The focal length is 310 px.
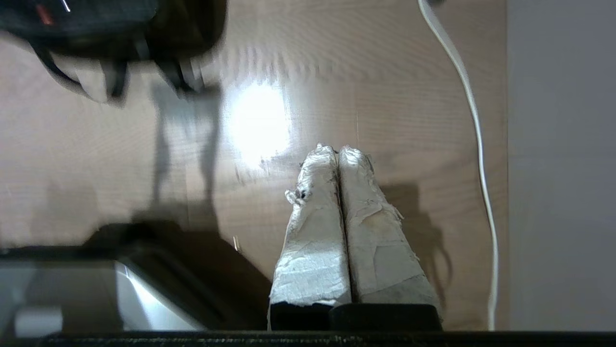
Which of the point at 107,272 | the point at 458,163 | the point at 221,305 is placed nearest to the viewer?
the point at 107,272

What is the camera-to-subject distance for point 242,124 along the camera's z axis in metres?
0.575

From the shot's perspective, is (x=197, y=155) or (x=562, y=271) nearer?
(x=562, y=271)

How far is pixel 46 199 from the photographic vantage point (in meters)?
0.593

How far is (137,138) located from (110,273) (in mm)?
325

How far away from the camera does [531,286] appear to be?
0.529m

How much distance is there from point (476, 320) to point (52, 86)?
0.918m

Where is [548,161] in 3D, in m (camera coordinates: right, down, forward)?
(0.362, -0.023, 0.471)

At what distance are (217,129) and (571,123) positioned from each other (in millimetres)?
553

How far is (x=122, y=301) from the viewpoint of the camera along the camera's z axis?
1.093 feet

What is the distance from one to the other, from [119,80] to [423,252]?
0.650 m

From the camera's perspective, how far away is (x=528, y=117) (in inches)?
19.96

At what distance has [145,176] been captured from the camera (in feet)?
1.919

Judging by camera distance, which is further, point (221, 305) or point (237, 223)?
point (237, 223)

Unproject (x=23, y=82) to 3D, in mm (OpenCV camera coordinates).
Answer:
(-542, -178, 582)

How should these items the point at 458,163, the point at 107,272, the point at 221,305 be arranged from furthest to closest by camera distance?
the point at 458,163 → the point at 221,305 → the point at 107,272

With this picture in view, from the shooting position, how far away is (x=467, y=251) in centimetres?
58.0

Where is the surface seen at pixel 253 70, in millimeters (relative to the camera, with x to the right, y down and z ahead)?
(-105, -194, 570)

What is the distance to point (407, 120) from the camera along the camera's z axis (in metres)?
0.566

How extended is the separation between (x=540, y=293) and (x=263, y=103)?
1.870ft

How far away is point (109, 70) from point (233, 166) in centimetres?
29.5

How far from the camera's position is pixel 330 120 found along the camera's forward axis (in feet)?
1.872

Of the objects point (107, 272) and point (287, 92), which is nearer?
point (107, 272)
